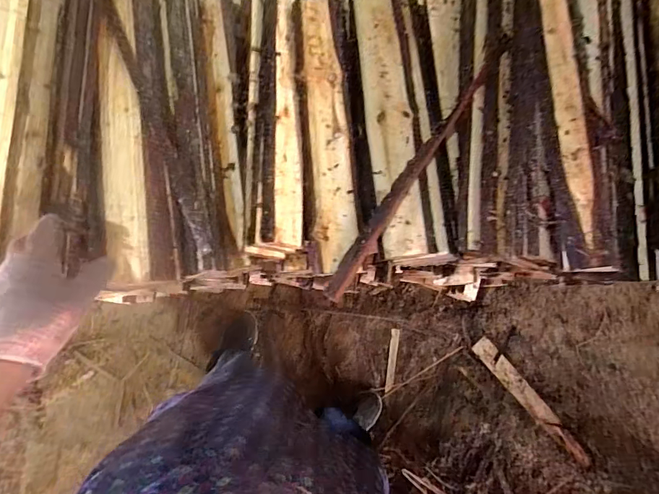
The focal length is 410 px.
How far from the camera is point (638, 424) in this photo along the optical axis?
1234 millimetres

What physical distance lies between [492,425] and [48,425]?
1380mm

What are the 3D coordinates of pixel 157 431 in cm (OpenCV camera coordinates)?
(-20.6, 22.2, 49.3)

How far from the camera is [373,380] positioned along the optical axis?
128.8 centimetres

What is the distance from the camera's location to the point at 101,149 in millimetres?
575

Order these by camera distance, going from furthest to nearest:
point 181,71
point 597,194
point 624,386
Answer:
1. point 624,386
2. point 181,71
3. point 597,194

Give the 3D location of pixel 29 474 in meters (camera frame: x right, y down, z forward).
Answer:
(-0.917, 0.697, 1.263)

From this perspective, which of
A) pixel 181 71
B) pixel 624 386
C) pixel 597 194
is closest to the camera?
pixel 597 194

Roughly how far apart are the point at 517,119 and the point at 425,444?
0.999 m

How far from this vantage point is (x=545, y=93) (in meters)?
0.584

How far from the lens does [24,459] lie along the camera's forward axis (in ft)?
4.152

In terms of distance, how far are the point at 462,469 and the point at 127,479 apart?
1.103 meters

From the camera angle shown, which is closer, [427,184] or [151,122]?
[151,122]

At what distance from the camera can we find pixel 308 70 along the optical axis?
686 millimetres

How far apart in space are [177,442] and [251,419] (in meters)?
0.105

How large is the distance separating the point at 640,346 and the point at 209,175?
1.364m

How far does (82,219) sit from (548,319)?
4.205 ft

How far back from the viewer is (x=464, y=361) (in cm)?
129.5

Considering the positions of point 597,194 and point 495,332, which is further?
point 495,332

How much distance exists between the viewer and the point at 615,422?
49.43 inches

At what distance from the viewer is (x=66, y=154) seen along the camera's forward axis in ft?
1.828

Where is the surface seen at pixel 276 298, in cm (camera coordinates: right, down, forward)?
(-17.2, 16.8, 133.2)
